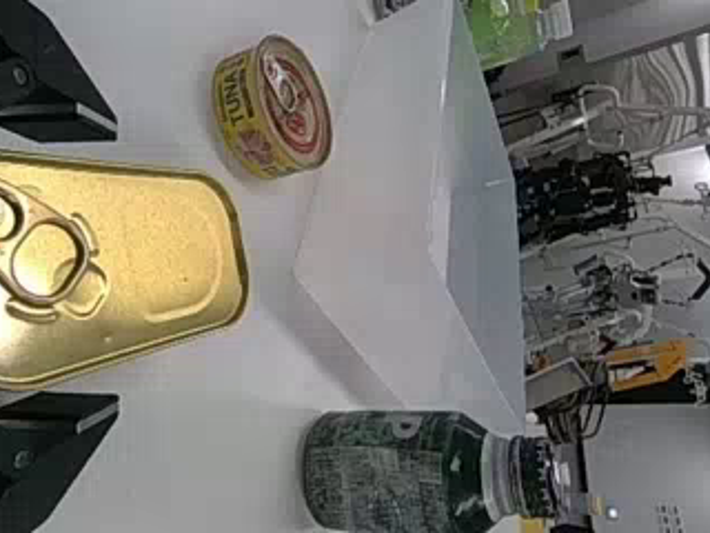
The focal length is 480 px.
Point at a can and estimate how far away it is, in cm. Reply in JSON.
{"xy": [271, 103], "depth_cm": 25.5}
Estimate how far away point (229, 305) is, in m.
0.17
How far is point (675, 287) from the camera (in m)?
3.77
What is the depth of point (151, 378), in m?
0.20
